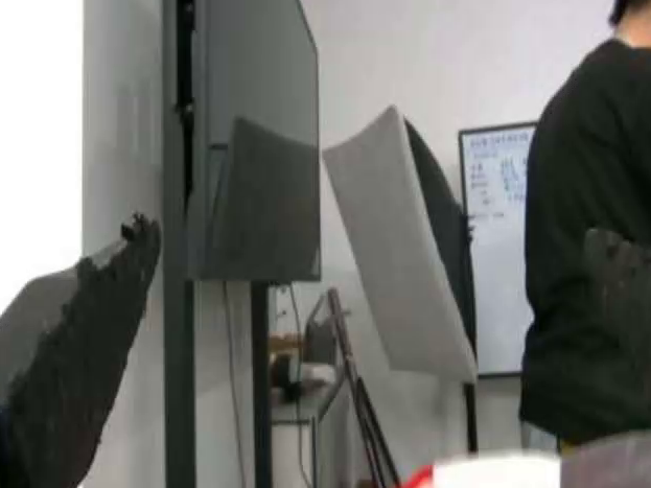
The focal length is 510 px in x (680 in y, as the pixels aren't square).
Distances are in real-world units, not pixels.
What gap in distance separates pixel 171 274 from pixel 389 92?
230.3 centimetres

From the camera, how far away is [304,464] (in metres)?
1.81

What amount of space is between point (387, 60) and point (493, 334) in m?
1.32

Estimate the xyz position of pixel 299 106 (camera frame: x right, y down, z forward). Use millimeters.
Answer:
(-61, -241, 1192)

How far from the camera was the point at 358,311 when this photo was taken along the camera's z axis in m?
2.92

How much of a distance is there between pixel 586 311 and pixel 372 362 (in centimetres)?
200.5

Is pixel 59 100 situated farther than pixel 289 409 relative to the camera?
No

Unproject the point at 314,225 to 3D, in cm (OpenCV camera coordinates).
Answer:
(-3.1, -3.6, 136.5)

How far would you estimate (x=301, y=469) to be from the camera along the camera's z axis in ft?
5.87

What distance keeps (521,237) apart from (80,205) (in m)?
2.18

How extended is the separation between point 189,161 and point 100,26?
208 mm

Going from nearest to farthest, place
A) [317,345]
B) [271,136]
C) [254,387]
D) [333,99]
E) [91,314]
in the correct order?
[91,314] → [271,136] → [254,387] → [317,345] → [333,99]

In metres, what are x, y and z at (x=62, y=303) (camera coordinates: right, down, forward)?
(-0.044, 0.007, 0.084)

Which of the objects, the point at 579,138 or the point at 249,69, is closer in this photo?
the point at 249,69

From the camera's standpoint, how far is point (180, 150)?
0.85 metres

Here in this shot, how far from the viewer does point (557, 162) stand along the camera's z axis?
3.285ft

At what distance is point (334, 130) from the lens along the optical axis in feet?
9.97

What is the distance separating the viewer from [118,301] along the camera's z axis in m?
0.10

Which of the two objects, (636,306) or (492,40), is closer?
(636,306)

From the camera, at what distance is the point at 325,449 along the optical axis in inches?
79.33

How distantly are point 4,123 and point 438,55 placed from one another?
8.209 ft

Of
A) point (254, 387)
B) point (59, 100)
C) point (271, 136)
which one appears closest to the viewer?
point (59, 100)

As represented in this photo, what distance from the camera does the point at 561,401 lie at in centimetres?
97.7
